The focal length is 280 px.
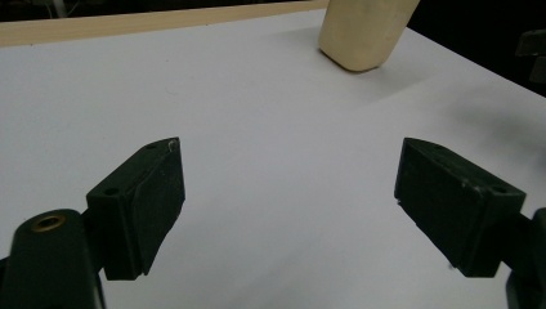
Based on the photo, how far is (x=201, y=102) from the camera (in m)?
0.272

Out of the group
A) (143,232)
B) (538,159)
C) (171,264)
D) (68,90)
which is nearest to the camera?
(143,232)

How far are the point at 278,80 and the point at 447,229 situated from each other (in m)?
0.274

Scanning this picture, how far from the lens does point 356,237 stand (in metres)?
0.203

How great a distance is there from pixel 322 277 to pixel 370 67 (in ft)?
0.985

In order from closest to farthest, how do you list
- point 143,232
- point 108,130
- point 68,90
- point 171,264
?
1. point 143,232
2. point 171,264
3. point 108,130
4. point 68,90

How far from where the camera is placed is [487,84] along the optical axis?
17.59 inches

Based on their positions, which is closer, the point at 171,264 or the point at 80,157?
the point at 171,264

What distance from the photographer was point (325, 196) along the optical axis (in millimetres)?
223

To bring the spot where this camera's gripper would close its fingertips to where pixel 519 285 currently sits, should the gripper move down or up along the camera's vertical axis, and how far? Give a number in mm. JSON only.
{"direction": "down", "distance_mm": 28}

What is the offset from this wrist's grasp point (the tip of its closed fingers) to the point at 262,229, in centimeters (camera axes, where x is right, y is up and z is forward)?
(-1.7, -5.0, 8.1)

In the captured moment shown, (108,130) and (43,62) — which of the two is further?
(43,62)

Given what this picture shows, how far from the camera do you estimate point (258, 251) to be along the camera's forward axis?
0.593 ft

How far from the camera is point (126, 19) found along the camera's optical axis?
39.6 cm

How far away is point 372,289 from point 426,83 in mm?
334

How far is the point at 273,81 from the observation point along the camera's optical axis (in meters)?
0.323

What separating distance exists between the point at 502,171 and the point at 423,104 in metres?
0.116

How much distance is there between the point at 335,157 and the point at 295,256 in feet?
0.350

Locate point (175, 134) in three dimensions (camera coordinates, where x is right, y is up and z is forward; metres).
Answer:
(-0.082, 0.017, 0.236)

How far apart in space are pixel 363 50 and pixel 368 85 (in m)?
0.044

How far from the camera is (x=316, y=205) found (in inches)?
8.49

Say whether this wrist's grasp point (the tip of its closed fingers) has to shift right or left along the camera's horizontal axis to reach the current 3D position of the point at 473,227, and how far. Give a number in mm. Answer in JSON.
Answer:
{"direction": "right", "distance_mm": 41}

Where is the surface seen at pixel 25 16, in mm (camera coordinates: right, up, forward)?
(-1239, 693, 1390)

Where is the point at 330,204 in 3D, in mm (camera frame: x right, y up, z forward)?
(45, -39, 219)

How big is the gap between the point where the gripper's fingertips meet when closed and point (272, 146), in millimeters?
139

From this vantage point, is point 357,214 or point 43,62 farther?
point 43,62

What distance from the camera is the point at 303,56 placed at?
381 mm
